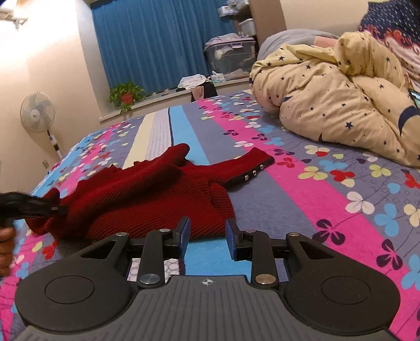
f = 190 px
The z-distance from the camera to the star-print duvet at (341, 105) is 45.8 centimeters.
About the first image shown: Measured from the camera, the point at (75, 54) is 146.7 centimeters away.
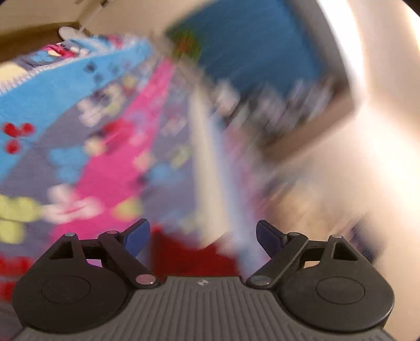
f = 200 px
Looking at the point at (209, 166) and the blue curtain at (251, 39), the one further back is the blue curtain at (251, 39).
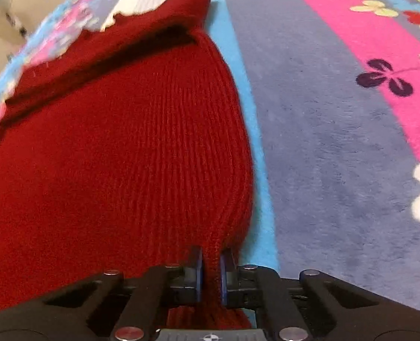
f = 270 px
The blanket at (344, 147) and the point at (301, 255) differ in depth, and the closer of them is the point at (301, 255).
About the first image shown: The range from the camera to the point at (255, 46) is 188.0 centimeters.
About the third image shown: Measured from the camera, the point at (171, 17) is 32.6 centimeters away.
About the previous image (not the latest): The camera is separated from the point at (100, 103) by 37.2 centimeters.
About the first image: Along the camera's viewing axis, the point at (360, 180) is 36.2 centimeters out.
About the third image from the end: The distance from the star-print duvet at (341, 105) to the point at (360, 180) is 24.4 centimeters.
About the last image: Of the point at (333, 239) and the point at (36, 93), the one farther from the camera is the point at (36, 93).
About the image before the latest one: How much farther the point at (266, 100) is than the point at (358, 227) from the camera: 106.6 centimeters.
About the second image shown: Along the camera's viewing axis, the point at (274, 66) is 232.8 centimeters out.
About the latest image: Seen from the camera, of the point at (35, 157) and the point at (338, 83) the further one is the point at (35, 157).
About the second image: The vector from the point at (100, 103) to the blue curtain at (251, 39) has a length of 251.7 centimeters.
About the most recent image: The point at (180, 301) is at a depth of 8.9 centimeters.
